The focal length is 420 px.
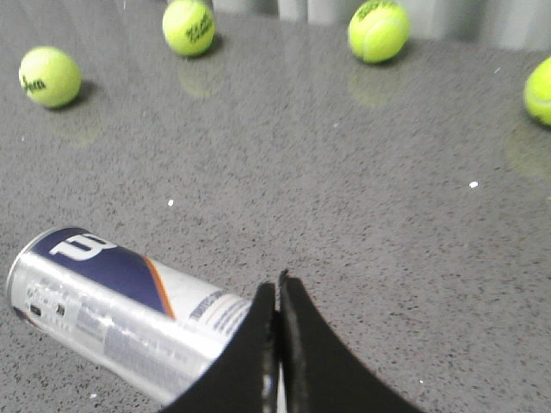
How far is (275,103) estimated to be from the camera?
19.52 inches

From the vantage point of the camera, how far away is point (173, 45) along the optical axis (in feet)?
1.840

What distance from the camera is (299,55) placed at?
56.2 cm

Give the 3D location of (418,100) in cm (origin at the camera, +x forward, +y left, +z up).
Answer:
(46.7, -16.0, 10.6)

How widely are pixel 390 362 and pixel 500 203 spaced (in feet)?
0.568

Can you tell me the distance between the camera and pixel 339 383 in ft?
0.223

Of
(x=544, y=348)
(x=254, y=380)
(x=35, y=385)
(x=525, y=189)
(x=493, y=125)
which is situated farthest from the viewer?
(x=493, y=125)

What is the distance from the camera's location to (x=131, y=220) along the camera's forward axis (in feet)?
1.297

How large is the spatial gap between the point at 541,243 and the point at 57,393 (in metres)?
0.371

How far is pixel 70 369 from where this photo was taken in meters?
0.305

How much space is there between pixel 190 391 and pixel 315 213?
0.313 meters

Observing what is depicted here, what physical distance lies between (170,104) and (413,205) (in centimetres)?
31.3

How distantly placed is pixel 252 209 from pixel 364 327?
145mm

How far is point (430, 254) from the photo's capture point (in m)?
0.334

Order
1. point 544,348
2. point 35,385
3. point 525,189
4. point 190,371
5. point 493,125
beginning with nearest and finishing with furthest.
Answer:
point 190,371 < point 544,348 < point 35,385 < point 525,189 < point 493,125

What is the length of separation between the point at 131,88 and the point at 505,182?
0.447 m

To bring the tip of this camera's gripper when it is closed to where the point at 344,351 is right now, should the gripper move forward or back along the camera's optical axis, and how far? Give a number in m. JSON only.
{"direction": "back", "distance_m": 0.038}

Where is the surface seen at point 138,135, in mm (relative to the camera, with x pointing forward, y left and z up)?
(484, 153, 70)

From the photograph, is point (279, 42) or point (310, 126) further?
point (279, 42)

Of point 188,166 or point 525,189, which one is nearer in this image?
point 525,189

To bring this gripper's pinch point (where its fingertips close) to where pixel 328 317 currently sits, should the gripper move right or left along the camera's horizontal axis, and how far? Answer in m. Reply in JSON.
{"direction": "right", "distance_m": 0.037}

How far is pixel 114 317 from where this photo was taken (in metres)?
0.195

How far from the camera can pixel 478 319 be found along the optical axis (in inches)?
11.60

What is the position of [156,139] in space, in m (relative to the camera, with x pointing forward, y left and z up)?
(0.475, 0.130, 0.064)

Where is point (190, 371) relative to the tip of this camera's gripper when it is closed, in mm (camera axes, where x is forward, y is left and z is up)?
(61, 37, -41)

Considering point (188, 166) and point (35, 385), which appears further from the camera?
point (188, 166)

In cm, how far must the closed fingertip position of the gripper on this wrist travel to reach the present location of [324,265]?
22.6
